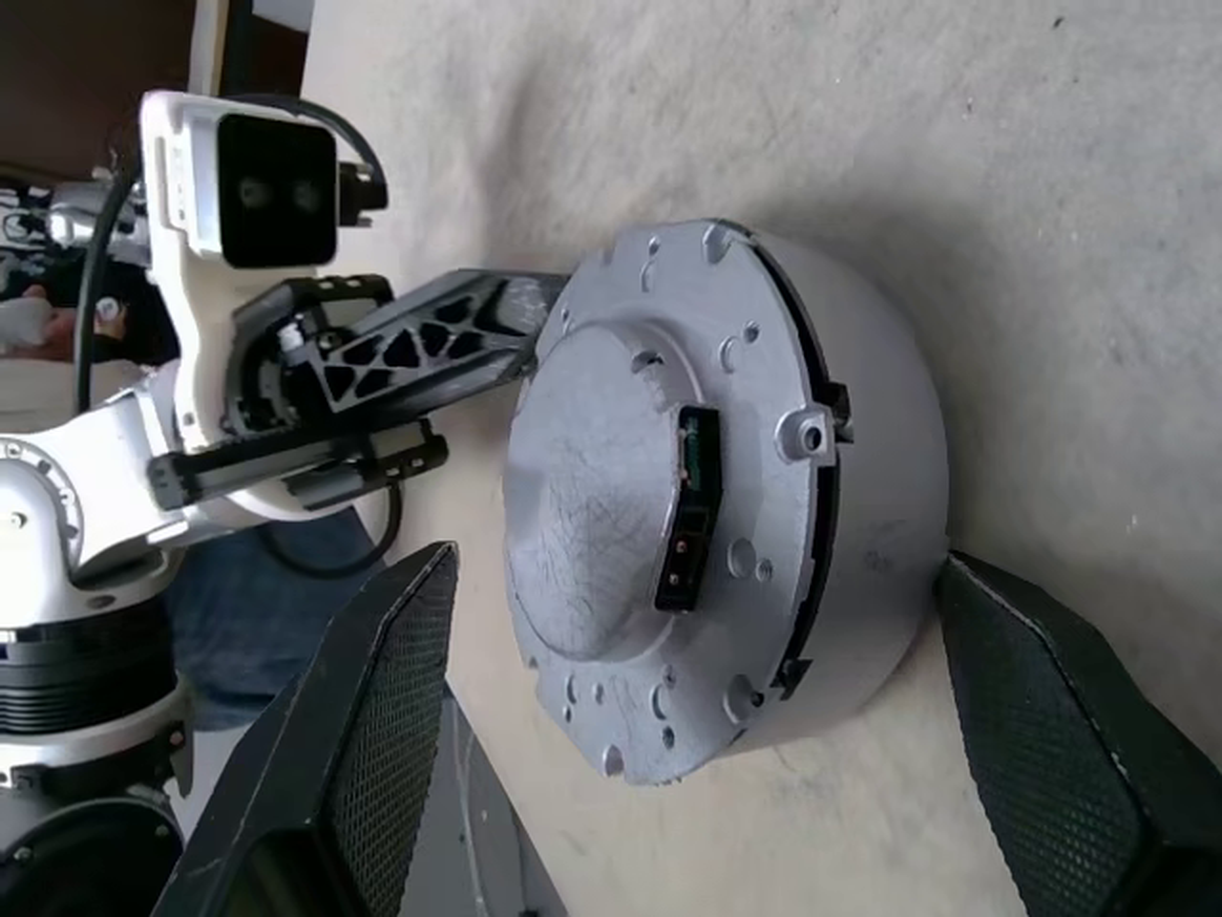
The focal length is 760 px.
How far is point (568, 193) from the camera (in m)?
0.211
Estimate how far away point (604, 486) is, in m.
0.109
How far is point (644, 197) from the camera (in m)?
0.179
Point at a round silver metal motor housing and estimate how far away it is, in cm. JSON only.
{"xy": [694, 316], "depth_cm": 10.7}
